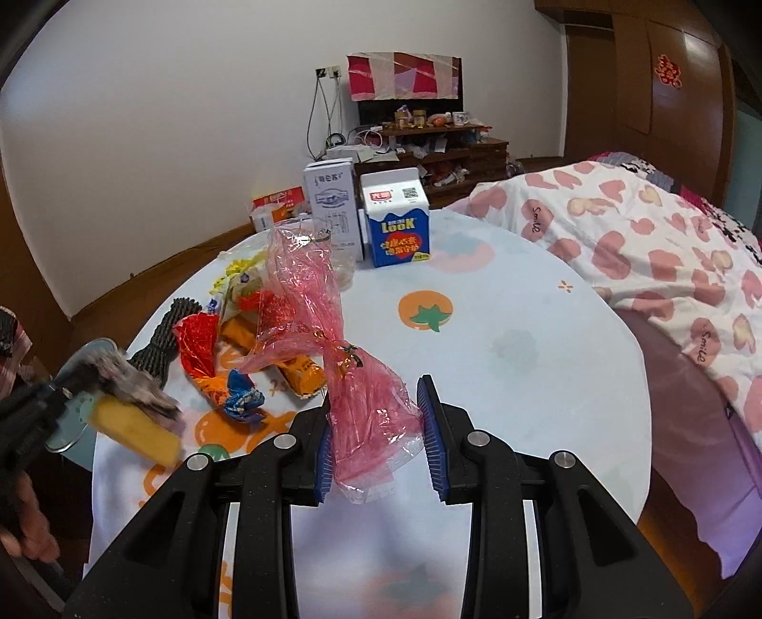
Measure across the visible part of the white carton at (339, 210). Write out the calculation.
True span ~ 5.5 cm
Edge pixels: (311, 213), (357, 209)
Span in pixels = sqrt((357 - 311)**2 + (213 - 209)**2) = 46 px
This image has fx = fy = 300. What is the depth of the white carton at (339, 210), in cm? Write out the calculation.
Distance from the camera = focal length * true span / span in pixels = 300 * 5.5 / 46 = 35.9 cm
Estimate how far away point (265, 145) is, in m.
1.637
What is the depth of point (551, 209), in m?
0.653
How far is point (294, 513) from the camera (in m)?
0.159
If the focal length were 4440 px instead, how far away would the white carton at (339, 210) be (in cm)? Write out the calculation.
Distance from the camera = focal length * true span / span in pixels = 4440 * 5.5 / 46 = 530.9 cm
